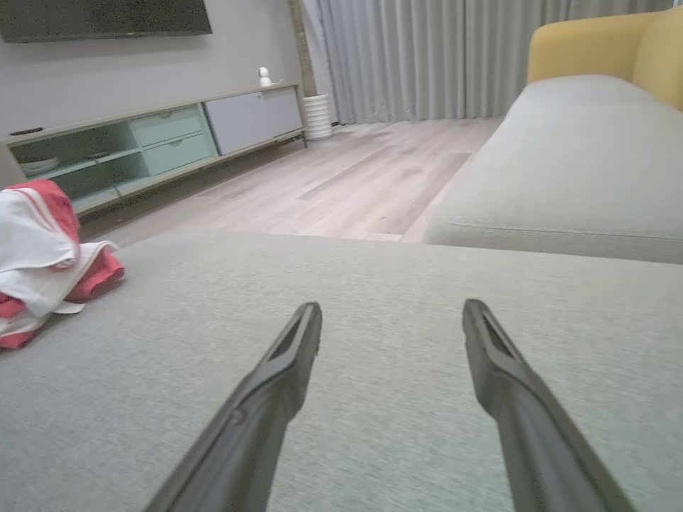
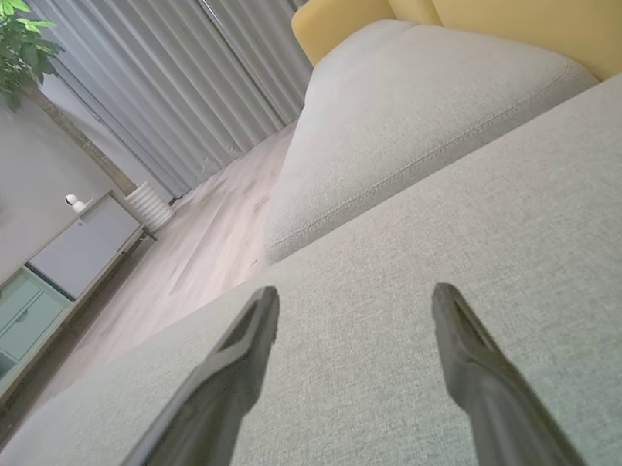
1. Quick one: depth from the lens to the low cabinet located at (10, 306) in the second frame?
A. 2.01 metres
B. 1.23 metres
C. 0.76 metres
A. 2.01 metres
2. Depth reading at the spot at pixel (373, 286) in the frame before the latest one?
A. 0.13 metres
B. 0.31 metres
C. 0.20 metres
B. 0.31 metres
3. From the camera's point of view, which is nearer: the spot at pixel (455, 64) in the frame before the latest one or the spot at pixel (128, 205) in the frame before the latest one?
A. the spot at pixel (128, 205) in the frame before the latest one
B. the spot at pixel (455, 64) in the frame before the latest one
A. the spot at pixel (128, 205) in the frame before the latest one
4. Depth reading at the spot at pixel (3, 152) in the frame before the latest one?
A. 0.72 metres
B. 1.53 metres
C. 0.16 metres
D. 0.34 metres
B. 1.53 metres
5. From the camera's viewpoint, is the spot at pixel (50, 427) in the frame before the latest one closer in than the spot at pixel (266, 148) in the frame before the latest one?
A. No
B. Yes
B. Yes
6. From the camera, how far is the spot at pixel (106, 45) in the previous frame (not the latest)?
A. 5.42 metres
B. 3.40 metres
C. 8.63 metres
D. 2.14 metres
D. 2.14 metres
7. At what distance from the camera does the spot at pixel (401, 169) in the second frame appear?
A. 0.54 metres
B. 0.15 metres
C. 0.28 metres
A. 0.54 metres
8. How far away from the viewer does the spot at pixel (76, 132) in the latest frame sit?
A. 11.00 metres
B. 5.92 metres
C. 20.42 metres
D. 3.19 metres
D. 3.19 metres
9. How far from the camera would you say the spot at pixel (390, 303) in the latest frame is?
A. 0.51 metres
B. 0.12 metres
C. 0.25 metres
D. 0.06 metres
C. 0.25 metres
